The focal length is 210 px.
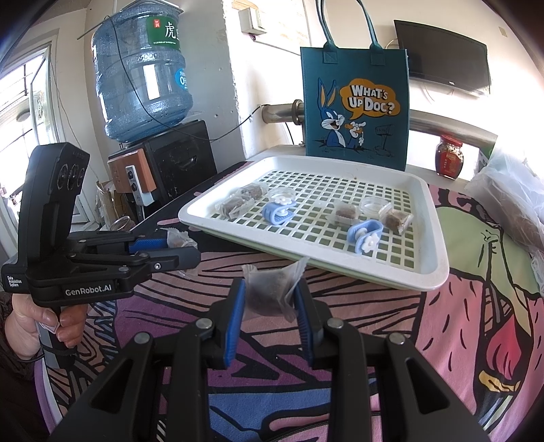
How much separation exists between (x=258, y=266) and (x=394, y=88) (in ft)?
1.469

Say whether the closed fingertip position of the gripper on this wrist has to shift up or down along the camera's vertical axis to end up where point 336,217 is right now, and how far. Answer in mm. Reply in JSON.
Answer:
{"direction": "up", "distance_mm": 50}

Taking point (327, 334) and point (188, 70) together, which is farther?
point (188, 70)

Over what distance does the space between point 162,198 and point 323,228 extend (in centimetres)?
38.8

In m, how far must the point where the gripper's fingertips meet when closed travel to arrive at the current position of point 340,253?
0.068

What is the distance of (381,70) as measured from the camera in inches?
11.94

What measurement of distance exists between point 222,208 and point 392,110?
40.8 cm

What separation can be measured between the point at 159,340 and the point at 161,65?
535 mm

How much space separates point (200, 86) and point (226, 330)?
0.650 metres

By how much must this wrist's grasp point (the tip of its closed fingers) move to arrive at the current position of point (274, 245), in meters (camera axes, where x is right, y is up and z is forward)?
(0.003, 0.022, 0.052)

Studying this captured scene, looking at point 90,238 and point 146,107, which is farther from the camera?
point 146,107

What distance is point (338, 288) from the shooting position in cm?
18.0

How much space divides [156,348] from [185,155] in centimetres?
50.8

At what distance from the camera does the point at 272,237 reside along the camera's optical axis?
0.189 meters

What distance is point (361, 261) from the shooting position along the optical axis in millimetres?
153

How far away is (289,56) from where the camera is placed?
0.617m

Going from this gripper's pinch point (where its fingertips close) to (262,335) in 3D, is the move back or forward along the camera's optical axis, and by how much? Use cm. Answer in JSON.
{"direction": "forward", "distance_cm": 2.2}

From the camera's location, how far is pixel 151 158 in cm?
38.9

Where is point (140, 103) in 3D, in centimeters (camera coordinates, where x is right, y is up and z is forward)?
(-28.7, 28.1, 33.6)

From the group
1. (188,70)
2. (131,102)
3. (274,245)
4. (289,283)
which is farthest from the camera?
(188,70)

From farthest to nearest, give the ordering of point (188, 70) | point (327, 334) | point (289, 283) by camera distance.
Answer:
point (188, 70) > point (289, 283) > point (327, 334)

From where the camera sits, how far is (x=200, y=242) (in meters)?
0.261

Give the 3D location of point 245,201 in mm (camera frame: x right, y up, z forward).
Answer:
(-31, 36, 270)

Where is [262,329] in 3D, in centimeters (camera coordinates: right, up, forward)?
(-0.6, -8.1, 15.6)

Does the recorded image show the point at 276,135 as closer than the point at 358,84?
No

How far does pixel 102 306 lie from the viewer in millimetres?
178

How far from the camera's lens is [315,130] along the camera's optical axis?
0.464 meters
